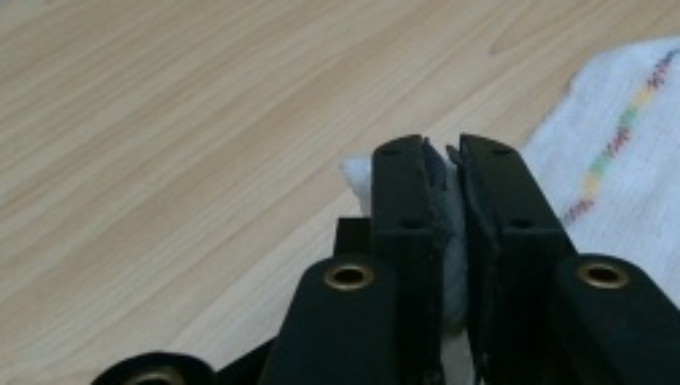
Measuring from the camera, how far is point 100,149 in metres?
0.219

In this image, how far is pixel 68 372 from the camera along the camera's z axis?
0.573 feet

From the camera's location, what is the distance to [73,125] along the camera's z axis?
0.744 feet

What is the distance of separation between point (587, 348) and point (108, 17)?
0.250 metres

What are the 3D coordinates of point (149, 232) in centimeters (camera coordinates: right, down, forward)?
(-6.2, 1.3, 19.7)

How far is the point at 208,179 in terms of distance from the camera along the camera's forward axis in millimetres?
206

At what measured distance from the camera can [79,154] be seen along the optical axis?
219mm

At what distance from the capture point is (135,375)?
66 millimetres

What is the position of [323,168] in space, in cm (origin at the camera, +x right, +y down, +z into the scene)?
(-0.5, -0.8, 20.2)

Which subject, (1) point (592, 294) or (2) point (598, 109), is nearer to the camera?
(1) point (592, 294)

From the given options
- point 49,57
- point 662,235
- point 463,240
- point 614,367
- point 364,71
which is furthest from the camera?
point 49,57

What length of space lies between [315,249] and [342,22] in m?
0.103

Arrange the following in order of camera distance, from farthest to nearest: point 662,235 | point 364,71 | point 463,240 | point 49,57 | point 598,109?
point 49,57 > point 364,71 > point 598,109 > point 662,235 > point 463,240

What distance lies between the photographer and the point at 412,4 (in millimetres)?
240

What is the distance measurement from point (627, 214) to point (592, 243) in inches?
0.65

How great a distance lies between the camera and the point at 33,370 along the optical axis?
17.6cm

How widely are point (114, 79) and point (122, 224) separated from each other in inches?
2.70

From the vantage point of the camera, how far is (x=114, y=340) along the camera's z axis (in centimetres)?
17.8

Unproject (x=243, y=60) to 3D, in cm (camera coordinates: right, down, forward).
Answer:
(-3.7, -5.2, 23.5)

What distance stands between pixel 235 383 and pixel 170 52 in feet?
0.648

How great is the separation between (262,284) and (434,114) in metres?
0.085

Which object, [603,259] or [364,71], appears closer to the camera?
[603,259]

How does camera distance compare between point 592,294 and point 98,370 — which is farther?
point 98,370
